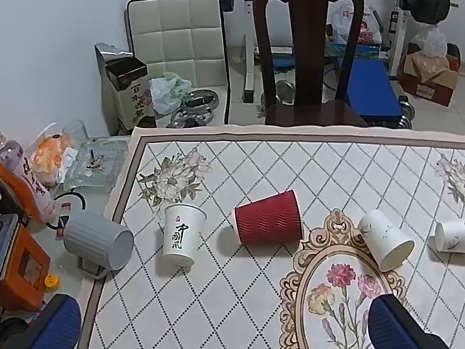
Pretend the robot grabs the grey mug at (99, 243) and brings it to the red ribbed cup at (269, 218). Does the gripper carry it left or right in the frame?
1) right
2) left
1
Quick one: the red ribbed cup at (269, 218) narrower than 20 cm?
1) No
2) Yes
2
